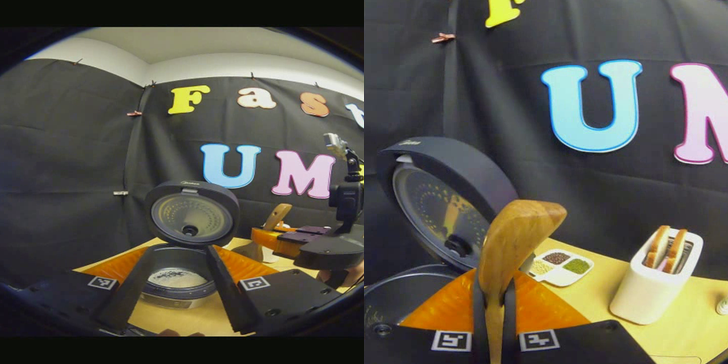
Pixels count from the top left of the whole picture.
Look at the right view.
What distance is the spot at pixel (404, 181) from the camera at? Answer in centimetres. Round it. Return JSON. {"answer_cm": 24}
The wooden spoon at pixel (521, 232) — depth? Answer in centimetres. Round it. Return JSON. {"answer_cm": 10}
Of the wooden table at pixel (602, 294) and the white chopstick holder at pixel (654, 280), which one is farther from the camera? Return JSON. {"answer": "wooden table"}
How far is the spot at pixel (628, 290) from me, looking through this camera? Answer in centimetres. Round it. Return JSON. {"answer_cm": 38}
